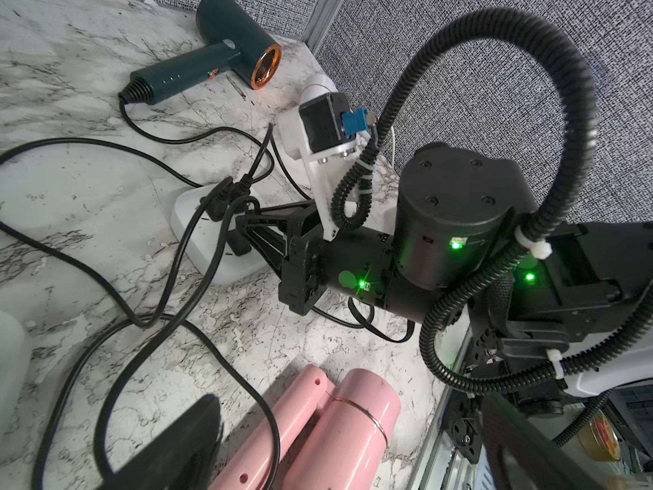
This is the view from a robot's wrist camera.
Query: Which is the closer of the two, point column 306, row 402 or point column 551, row 346? Answer in a sentence.
Result: Of point column 306, row 402 and point column 551, row 346, nearest the camera position is point column 551, row 346.
Query: Depth estimate for point column 28, row 136, please. Answer in a sentence.
Result: Point column 28, row 136 appears at a camera distance of 10.3 in.
Query: Could you estimate how far point column 466, row 119 is from the camera? Answer in a sentence.
Result: The distance between the lens and point column 466, row 119 is 22.2 in.
Query: From this vantage point, how far off is point column 67, row 210? Tell me briefly.
Result: The scene depth at point column 67, row 210 is 9.9 in.
Query: What's the distance to point column 87, row 83 from the camera position? Tell me briefly.
Result: Point column 87, row 83 is at a depth of 12.4 in.
Query: Report the depth value at point column 558, row 392. Answer in a sentence.
Result: From the look of it, point column 558, row 392 is 12.1 in from the camera.
Query: what is distance between point column 558, row 392 and point column 466, row 119
Answer in a sentence.
Result: The distance from point column 558, row 392 to point column 466, row 119 is 19.1 in.
